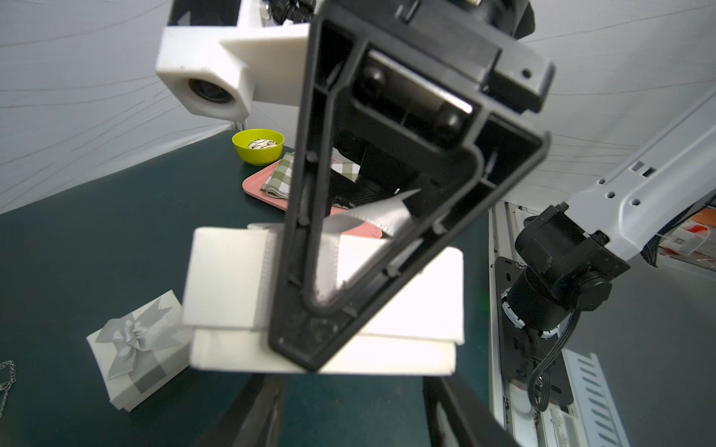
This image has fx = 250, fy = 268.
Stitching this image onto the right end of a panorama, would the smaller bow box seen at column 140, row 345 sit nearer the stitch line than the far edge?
yes

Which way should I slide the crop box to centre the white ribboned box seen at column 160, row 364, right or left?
left

